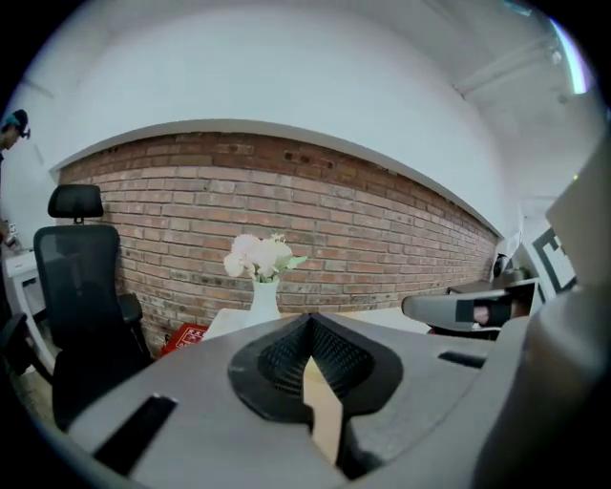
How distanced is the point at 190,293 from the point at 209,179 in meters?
0.556

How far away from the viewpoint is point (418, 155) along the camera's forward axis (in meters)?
0.569

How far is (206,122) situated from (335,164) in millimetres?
592

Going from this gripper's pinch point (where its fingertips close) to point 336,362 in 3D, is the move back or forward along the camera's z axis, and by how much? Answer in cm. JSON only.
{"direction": "back", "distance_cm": 3.8}

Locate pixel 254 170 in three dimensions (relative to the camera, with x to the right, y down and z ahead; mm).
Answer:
(-228, -323, 577)

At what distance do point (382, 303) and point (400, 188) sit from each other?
2.293ft

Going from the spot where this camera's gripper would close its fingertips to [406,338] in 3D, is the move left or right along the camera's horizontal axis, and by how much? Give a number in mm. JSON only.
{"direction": "right", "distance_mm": 44}

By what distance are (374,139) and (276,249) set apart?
62.9 centimetres

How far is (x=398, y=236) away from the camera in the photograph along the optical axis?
0.762 metres

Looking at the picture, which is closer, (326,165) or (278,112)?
(278,112)

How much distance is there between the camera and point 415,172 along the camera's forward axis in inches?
23.32

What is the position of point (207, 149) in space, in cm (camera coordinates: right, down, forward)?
(-45.2, -43.4, 51.8)

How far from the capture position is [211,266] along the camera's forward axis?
59.1 centimetres

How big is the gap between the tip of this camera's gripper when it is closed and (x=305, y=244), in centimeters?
55.4

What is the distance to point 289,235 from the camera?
643 mm

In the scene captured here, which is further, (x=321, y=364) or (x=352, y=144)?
(x=352, y=144)

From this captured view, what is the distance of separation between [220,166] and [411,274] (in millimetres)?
1247

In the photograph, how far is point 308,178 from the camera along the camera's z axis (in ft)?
2.056

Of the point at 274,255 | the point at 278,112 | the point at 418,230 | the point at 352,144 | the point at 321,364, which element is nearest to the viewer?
the point at 321,364

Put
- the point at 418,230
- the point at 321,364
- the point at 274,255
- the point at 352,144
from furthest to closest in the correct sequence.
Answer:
the point at 418,230 > the point at 352,144 > the point at 274,255 > the point at 321,364

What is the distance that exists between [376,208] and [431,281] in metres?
0.780

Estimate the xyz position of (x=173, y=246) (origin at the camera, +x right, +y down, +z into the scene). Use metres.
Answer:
(-0.629, 0.015, 0.543)

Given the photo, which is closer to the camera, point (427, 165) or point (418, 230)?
point (427, 165)

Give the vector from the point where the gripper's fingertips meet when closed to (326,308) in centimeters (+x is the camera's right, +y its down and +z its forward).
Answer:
(10.2, 28.8, 61.3)

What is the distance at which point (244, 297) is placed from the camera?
636 millimetres

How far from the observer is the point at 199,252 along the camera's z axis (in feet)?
1.879

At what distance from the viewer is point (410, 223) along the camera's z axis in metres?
0.772
